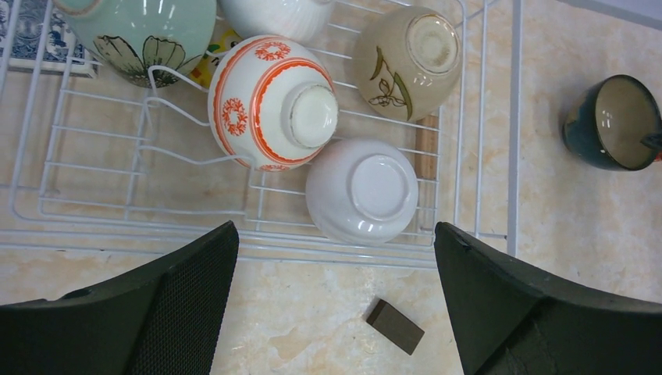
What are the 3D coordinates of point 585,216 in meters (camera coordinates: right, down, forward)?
(0.356, 0.041, 0.476)

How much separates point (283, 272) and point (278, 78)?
0.193 m

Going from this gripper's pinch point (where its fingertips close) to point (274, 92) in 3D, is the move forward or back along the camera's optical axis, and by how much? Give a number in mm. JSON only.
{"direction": "forward", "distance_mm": 89}

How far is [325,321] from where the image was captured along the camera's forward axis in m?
0.350

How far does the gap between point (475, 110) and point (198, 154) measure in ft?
1.109

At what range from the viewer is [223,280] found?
129mm

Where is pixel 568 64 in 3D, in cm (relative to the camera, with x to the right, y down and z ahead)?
(34.3, -18.2, 49.3)

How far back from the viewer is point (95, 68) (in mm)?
303

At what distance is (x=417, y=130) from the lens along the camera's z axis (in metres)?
0.399

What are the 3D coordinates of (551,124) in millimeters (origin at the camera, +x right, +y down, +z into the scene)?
(303, -89, 471)

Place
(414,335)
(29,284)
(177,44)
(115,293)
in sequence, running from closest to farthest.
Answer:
(115,293) → (177,44) → (29,284) → (414,335)

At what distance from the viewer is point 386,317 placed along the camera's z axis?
35.7 centimetres

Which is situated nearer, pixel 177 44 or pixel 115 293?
pixel 115 293

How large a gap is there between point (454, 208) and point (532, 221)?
0.123 m

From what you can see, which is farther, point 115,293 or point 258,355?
point 258,355

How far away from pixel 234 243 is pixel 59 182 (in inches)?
9.73

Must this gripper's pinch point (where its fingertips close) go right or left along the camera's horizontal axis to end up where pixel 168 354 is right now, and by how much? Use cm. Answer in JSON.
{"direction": "left", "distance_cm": 4.3}

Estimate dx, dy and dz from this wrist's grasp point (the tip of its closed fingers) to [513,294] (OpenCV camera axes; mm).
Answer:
(44, 7, -66)

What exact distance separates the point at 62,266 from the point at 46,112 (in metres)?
0.133

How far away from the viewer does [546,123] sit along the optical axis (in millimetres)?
469

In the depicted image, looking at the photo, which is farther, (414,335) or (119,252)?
(414,335)

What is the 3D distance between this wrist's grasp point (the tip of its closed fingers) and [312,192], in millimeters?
158

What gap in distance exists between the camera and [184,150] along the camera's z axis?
0.323m

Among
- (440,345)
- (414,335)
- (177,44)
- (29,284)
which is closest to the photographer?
(177,44)

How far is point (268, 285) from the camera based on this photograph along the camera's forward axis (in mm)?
336

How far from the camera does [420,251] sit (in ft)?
1.280

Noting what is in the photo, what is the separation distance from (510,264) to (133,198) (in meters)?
0.316
